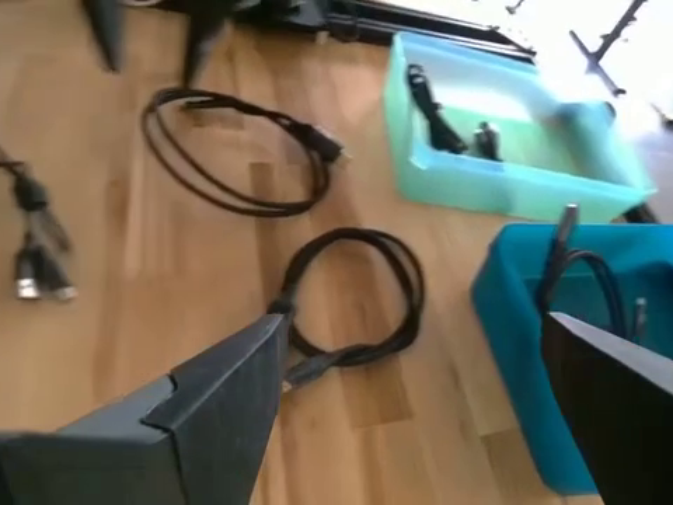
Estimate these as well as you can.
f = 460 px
1. With columns numbered from the left edge, is the column shift that would bring the light teal bin at (571, 163) to the centre negative or positive?
Negative.
2. Compared with the spot now at the image centre, does the light teal bin at (571, 163) slip out of the picture later or earlier when the camera turns left?
Earlier.
